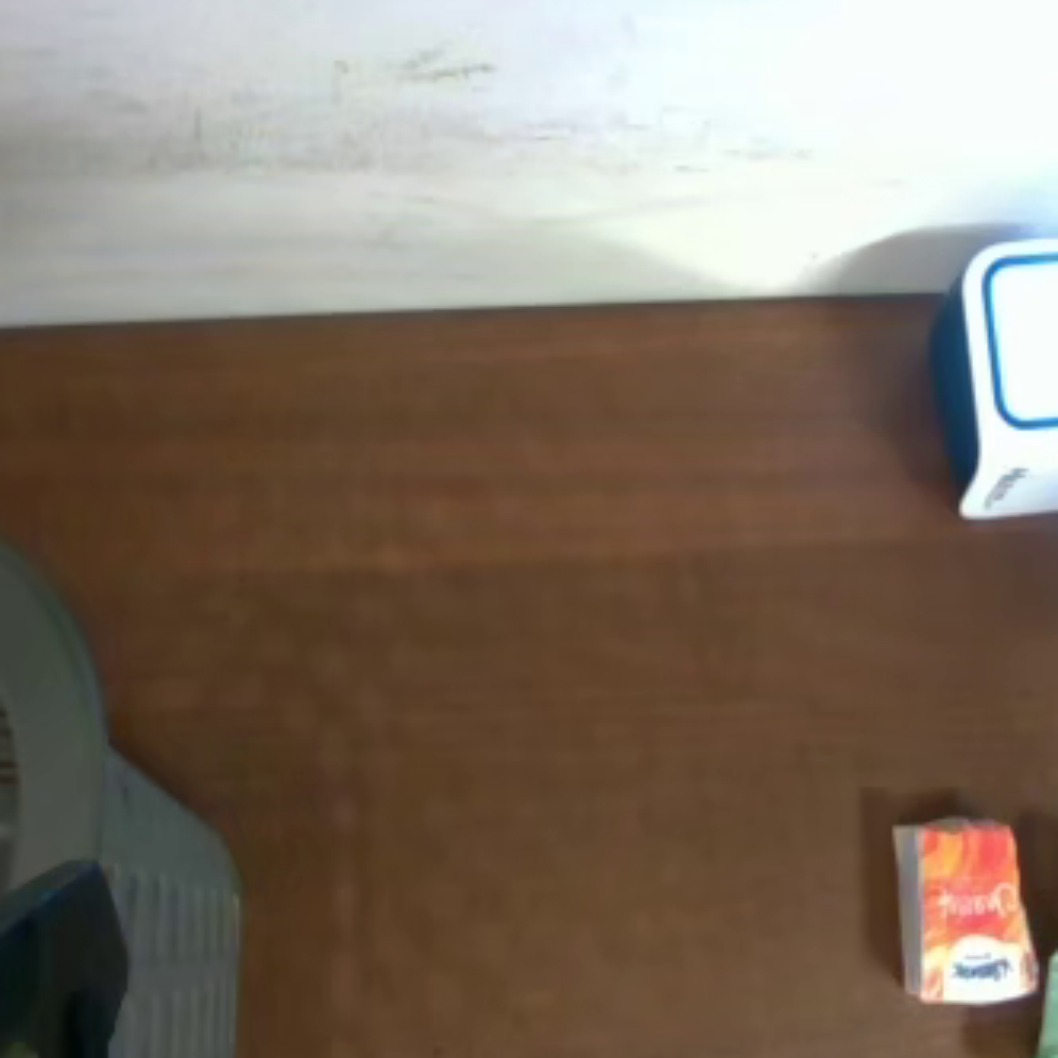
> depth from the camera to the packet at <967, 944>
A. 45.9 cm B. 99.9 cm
A. 45.9 cm
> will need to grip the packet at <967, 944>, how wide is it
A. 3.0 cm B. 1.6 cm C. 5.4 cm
C. 5.4 cm
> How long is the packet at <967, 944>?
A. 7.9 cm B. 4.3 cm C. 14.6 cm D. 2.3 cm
A. 7.9 cm
